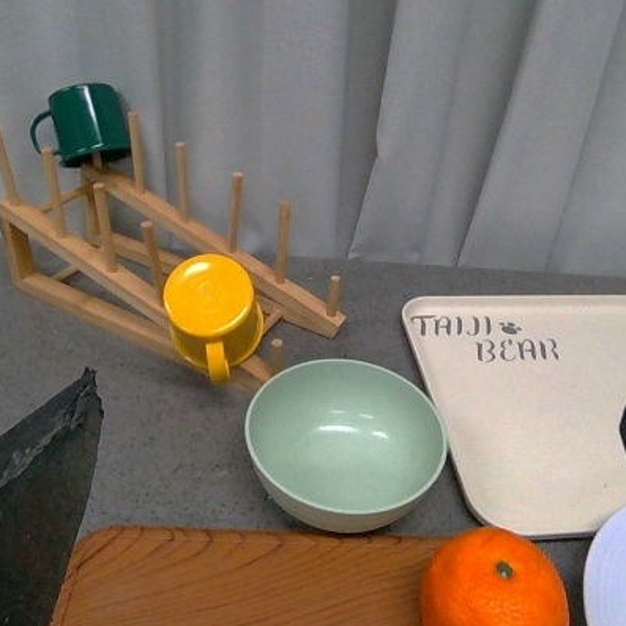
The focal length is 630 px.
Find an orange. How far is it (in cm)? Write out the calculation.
Position in the image: (495, 596)
Edges: (420, 591), (565, 591)
Apparent span = 565 - 420 = 145 px
Real span ≈ 7.3 cm
Distance = focal length × real span / apparent span = 630 × 7.3 / 145 = 31.7 cm
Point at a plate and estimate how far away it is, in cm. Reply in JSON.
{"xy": [612, 606], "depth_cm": 35.9}
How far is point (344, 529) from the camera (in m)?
0.39
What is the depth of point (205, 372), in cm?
54.1
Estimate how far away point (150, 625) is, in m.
0.35
